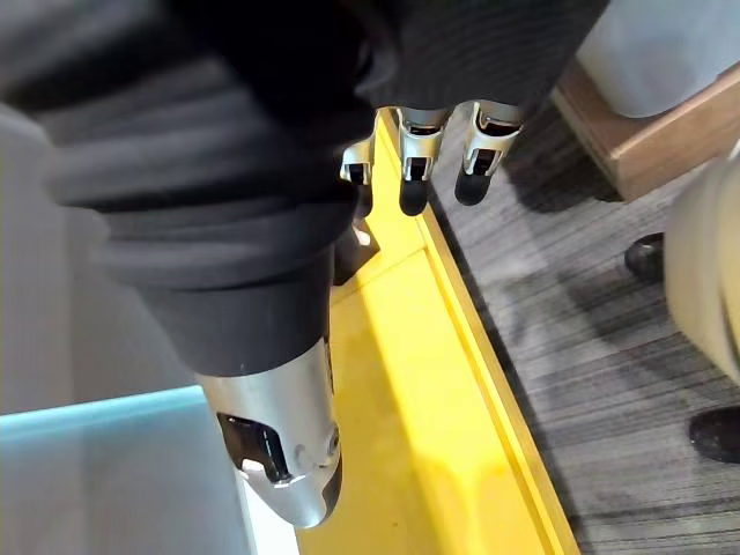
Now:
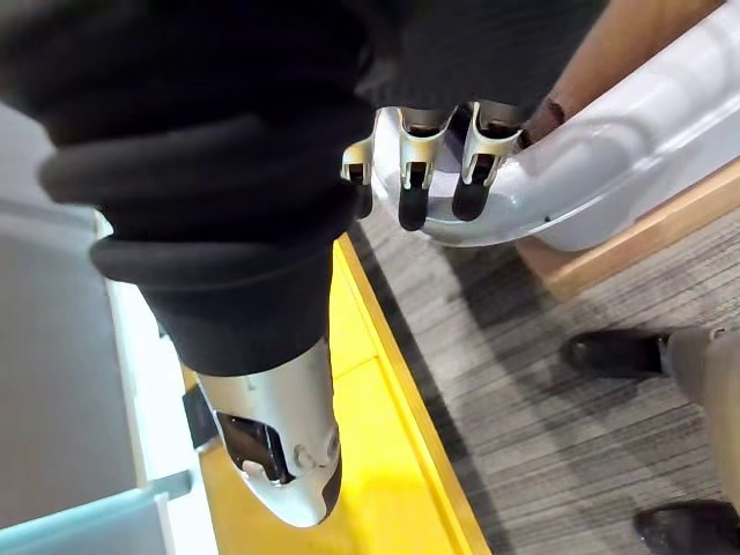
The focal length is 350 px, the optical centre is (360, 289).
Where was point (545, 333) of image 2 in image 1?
[606, 237]
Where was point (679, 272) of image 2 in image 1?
out of view
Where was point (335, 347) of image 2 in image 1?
[385, 241]
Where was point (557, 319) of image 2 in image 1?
[622, 221]
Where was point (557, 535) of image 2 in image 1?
[599, 437]
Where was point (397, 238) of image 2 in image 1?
[450, 150]
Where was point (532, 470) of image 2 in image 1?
[577, 374]
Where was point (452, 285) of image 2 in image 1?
[507, 194]
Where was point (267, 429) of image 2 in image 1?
on the gripper
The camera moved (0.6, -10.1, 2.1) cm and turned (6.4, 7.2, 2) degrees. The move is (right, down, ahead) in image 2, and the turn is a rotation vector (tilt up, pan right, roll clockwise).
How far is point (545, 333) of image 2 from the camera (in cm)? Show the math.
Match in image 1: (606, 237)
Lens distortion: small
Corrected for the turn = (606, 237) rotated by (-6.4, -7.2, -2) degrees = (542, 272)
Disparity in y = 272 - 333 = -61 px
Pixels from centre = 272 - 289 = -17 px
Depth = (focal length * move down - pixels from centre * move ahead) / disparity = (350 * (-10.1) - (-17) * 2.1) / (-61) = (-3535 - (-35.7)) / (-61) = -3499.3 / (-61) = 57.4 cm
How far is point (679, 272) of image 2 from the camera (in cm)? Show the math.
Match in image 1: out of view, so can't triangulate
Depth ~ 49.5 cm
